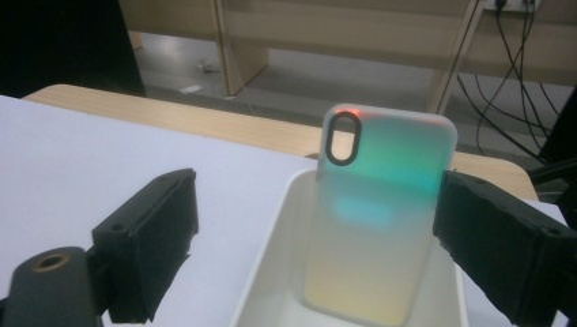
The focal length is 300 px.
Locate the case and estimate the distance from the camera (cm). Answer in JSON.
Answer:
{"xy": [377, 210], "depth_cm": 17.9}

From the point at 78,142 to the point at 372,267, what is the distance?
1.290ft

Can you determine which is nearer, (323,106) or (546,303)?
(546,303)

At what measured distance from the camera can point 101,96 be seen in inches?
20.49

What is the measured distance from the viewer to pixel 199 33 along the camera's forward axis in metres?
1.640

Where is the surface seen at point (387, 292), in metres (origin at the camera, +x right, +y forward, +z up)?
(0.065, 0.195, -0.085)

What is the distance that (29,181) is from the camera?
329mm

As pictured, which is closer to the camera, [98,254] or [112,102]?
[98,254]

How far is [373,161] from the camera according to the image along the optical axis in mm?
170

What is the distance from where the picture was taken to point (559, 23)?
1.124 m

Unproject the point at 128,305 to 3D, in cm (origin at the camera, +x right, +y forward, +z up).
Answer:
(-3.6, 6.7, -3.2)

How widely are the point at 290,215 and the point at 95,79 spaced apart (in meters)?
1.524

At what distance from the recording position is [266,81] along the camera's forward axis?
6.565 ft

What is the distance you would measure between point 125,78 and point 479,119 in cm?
186.0

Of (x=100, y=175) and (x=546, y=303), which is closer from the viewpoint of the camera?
(x=546, y=303)

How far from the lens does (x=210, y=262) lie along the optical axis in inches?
9.89

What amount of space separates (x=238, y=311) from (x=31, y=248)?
0.250 m

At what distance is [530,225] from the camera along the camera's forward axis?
64 millimetres
